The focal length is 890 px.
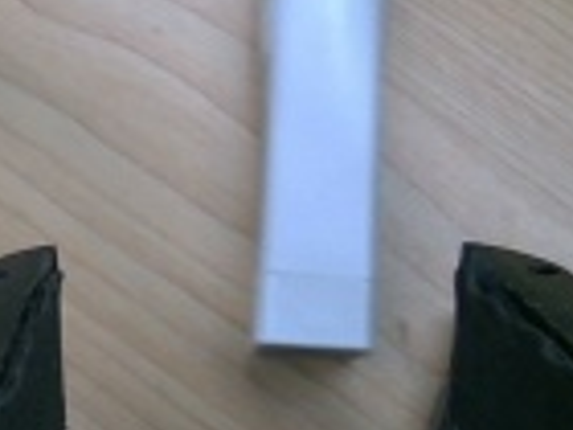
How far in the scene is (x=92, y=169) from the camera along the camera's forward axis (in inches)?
6.62

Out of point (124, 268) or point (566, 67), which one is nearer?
point (124, 268)

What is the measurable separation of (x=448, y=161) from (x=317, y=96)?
1.42 inches

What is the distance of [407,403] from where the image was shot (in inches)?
6.44

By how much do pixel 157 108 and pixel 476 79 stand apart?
64 millimetres

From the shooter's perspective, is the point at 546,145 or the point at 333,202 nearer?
the point at 333,202

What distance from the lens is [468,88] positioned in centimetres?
18.3

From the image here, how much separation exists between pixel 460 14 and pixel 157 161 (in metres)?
0.069

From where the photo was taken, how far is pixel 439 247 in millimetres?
173

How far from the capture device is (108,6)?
0.178m

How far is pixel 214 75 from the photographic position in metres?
0.177

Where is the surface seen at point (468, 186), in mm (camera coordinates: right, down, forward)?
(34, -5, 177)

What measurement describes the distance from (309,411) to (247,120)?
5.7cm

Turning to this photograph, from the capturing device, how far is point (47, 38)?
0.175 meters

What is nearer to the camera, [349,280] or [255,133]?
[349,280]

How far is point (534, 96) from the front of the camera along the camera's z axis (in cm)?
18.4

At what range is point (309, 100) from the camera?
15.5 centimetres

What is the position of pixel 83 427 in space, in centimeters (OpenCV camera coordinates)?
(-3.6, 3.8, 15.4)

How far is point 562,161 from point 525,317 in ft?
0.327

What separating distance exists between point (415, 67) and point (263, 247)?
5.7 centimetres

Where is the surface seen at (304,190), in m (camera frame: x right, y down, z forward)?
(0.003, -0.004, 0.151)
